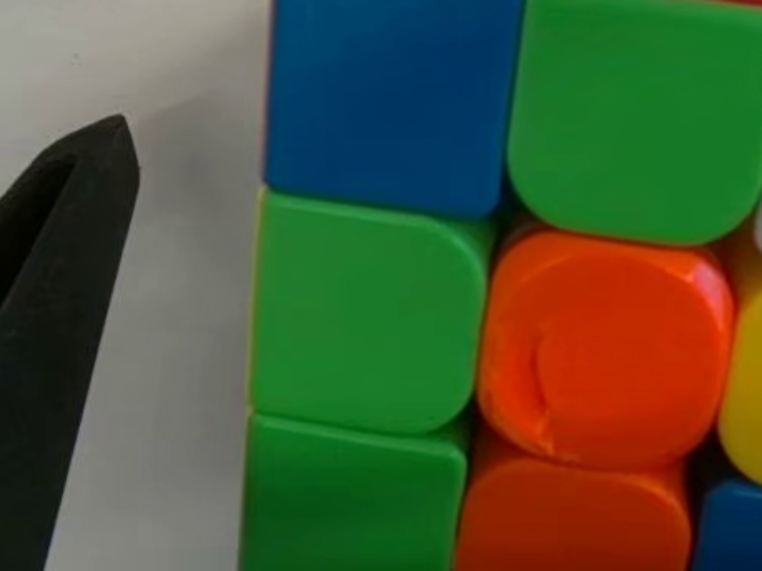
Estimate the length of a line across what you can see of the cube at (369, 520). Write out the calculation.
Actual size: about 1.8 cm
Edges: (241, 511), (454, 526)
Size in pixels = sqrt((454 - 241)^2 + (526 - 511)^2) = 214 px
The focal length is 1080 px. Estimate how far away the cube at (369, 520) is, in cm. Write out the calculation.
Distance from the camera = focal length * actual size / size in pixels = 1080 * 1.8 / 214 = 9.1 cm
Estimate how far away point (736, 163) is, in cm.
7.6
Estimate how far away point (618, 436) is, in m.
0.083
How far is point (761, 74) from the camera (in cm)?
7.4
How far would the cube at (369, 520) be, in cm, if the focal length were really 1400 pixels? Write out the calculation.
Distance from the camera = focal length * actual size / size in pixels = 1400 * 1.8 / 214 = 11.8 cm
